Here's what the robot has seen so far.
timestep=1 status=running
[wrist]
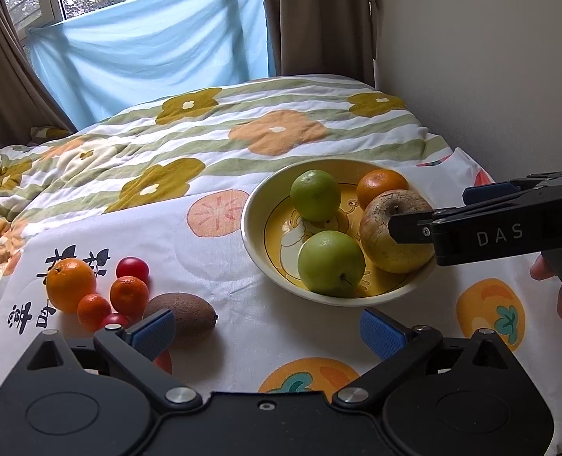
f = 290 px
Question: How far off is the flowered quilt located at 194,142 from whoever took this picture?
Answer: 0.823 metres

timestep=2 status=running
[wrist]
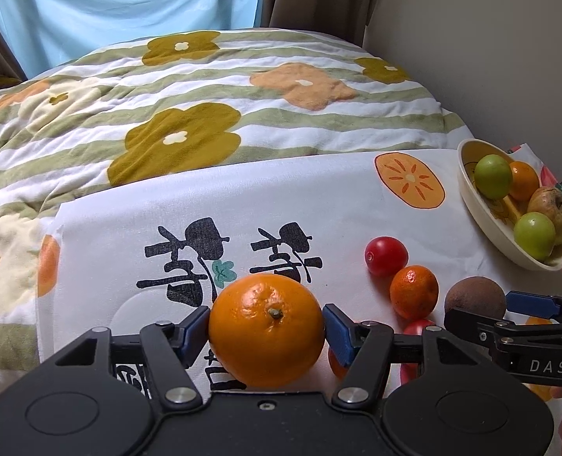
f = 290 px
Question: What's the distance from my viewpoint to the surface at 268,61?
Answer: 0.808 metres

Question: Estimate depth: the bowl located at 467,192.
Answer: 0.256 metres

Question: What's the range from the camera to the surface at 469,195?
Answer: 0.252 metres

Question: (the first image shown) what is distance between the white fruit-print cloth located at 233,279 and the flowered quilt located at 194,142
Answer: 0.666 metres

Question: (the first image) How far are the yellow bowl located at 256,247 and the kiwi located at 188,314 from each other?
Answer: 0.088 metres

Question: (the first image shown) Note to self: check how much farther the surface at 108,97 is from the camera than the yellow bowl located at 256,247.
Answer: 1.035 metres

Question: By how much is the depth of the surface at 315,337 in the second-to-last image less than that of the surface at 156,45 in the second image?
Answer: 0.591 metres

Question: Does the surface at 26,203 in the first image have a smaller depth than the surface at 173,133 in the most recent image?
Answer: Nope

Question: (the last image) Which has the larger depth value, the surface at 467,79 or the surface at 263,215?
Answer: The surface at 467,79

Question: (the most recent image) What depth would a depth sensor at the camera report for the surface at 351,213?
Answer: 0.246 metres

